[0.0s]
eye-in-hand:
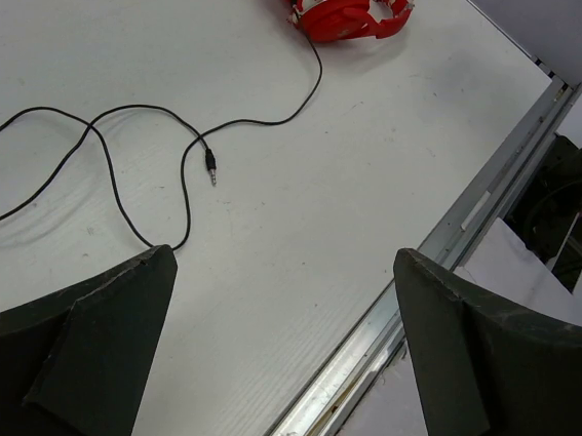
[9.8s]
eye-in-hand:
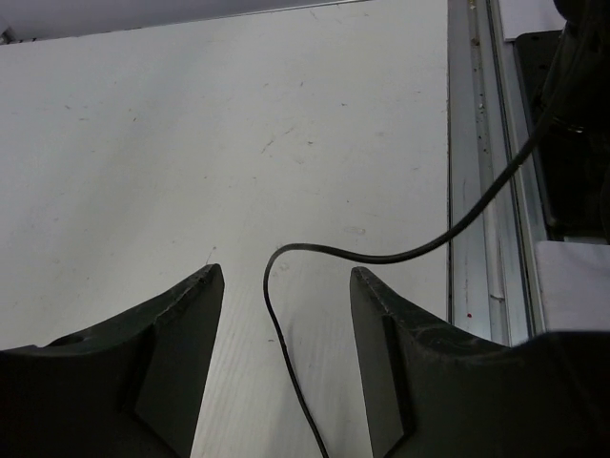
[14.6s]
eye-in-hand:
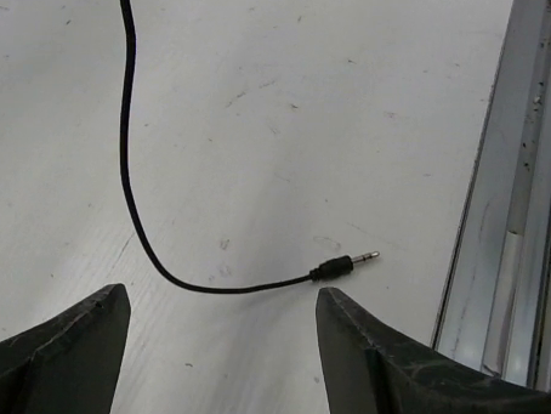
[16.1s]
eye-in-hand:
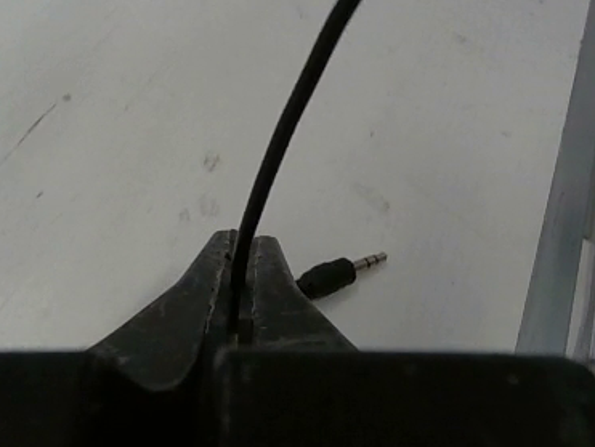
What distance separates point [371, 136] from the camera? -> 21.4 centimeters
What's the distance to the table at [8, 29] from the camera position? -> 19.1 centimeters
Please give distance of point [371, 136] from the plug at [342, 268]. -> 5.6 centimeters
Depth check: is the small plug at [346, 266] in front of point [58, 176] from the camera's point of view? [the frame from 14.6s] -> yes
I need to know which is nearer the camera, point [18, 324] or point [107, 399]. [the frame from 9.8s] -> point [107, 399]
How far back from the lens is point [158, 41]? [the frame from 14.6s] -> 33.9 centimeters
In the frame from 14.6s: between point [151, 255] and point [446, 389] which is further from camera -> point [151, 255]
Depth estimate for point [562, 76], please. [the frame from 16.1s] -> 25.9 centimeters
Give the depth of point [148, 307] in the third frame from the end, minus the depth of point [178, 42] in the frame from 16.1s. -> -11.0 centimeters
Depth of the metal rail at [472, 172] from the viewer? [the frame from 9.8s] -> 27.0 centimeters
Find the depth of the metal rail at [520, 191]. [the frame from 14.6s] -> 26.9 centimeters
